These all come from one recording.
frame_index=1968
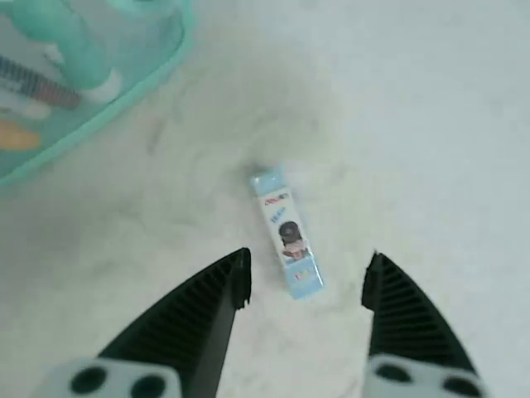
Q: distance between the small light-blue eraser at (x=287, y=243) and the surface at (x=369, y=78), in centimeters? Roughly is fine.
10

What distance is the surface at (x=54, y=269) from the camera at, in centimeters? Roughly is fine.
17

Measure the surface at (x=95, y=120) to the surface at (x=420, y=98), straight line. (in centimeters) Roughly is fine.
16

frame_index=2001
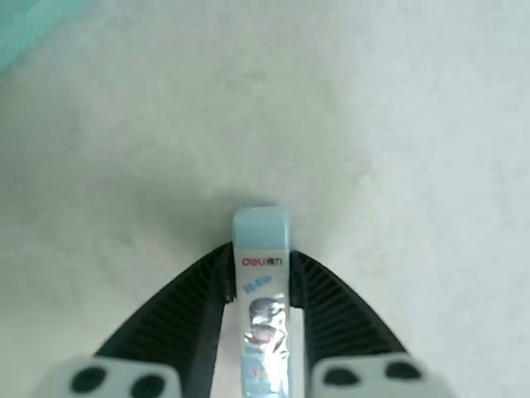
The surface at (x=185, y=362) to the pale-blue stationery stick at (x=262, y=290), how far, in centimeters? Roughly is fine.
4

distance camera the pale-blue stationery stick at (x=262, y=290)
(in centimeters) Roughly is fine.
12

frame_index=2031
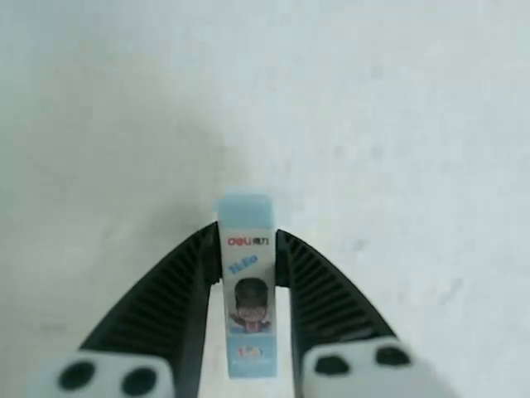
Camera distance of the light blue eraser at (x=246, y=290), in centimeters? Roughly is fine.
13

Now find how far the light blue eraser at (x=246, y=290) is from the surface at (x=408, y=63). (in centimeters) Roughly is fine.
13

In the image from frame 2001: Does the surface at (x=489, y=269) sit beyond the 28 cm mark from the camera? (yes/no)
No

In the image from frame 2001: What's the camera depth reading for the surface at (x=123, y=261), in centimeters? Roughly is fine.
14

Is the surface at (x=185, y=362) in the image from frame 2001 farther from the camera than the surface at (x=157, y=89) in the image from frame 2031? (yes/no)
No

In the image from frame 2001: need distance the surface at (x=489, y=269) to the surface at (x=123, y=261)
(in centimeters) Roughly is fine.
14

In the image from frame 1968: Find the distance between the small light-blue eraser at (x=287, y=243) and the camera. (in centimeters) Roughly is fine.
18

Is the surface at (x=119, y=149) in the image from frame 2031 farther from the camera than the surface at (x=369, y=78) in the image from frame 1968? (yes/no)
No

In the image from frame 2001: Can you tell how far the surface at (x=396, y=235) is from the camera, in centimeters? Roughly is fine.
14

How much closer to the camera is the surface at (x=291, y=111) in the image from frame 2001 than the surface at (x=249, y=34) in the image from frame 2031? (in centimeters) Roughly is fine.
4

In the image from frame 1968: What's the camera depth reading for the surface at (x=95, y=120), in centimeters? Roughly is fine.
18

